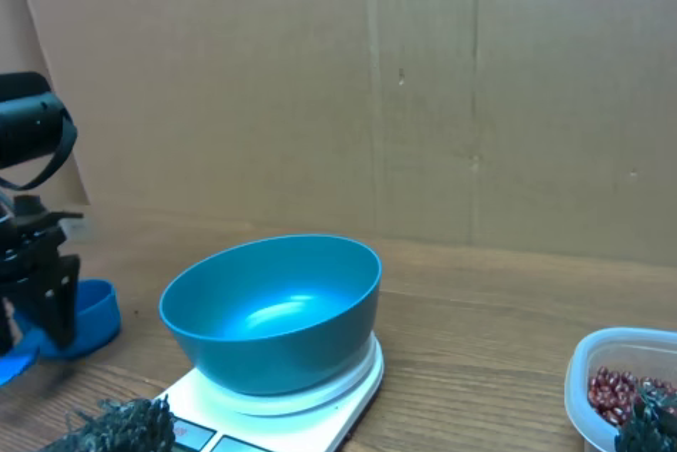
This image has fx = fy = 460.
1. To have my jaws aim straight at the white scale @ (257, 444), which way in my camera view: up or down?
down
2. Do we move right or left to line up with the white scale @ (257, 444)?
left
3. Determine the axial distance between the fingertips and the white scale @ (257, 444). I need it in centimeters. Just the number.
15.7
